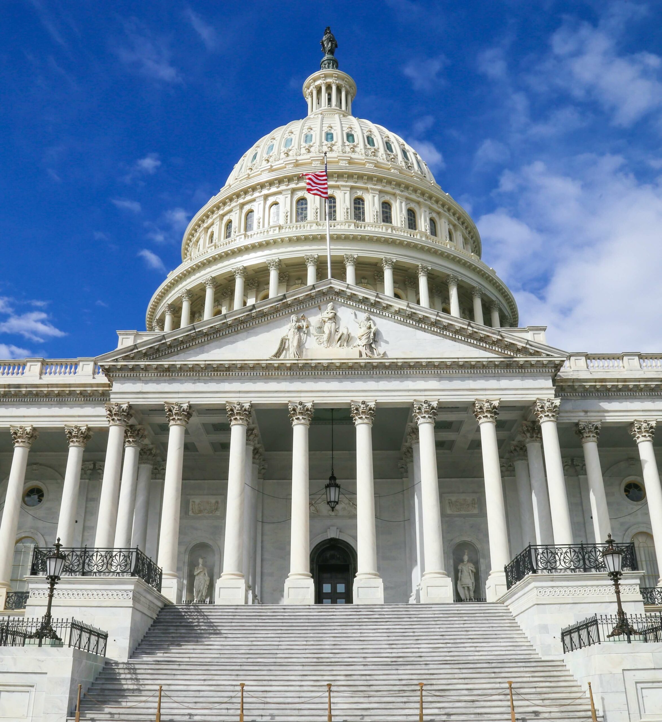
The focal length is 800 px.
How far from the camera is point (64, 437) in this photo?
134ft

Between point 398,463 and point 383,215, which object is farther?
point 383,215

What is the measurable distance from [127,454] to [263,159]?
127 feet

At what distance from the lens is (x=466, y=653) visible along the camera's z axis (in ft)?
81.5

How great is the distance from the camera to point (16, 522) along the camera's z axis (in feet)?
121

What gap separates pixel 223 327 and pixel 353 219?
25898 millimetres

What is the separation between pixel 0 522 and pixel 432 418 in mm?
22898

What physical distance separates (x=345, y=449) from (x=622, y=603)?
65.7 feet

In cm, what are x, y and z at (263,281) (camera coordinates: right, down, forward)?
(-499, -592, 5938)

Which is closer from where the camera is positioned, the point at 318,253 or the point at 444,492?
the point at 444,492

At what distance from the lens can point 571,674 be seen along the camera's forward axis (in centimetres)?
2280

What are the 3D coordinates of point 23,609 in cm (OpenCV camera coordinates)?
(-1300, 1051, 3378)

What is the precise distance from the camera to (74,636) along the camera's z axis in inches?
945

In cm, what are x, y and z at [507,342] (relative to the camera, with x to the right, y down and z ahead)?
(778, -81, 3516)

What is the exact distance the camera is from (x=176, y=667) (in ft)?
78.2

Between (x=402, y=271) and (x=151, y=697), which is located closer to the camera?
(x=151, y=697)

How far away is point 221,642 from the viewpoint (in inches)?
1021

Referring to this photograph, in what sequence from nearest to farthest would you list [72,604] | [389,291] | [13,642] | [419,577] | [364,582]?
[13,642] < [72,604] < [364,582] < [419,577] < [389,291]

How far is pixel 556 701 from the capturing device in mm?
21281

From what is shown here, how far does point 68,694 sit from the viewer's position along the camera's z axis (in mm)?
20109

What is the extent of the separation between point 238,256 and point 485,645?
39139 mm

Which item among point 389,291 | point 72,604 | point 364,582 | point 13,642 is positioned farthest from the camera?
point 389,291

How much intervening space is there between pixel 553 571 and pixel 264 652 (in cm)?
1020
